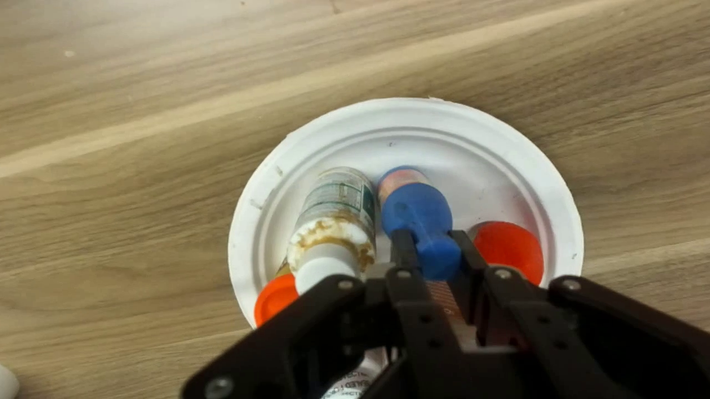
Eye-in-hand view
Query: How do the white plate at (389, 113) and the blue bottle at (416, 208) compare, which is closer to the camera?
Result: The blue bottle.
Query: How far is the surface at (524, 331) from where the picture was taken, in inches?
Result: Around 4 inches.
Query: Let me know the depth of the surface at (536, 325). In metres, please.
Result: Around 0.10 metres.
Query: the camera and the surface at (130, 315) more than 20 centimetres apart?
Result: Yep.
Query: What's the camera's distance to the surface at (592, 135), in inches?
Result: Around 9 inches.
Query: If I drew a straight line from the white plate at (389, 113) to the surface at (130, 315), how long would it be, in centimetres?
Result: Around 24 centimetres.
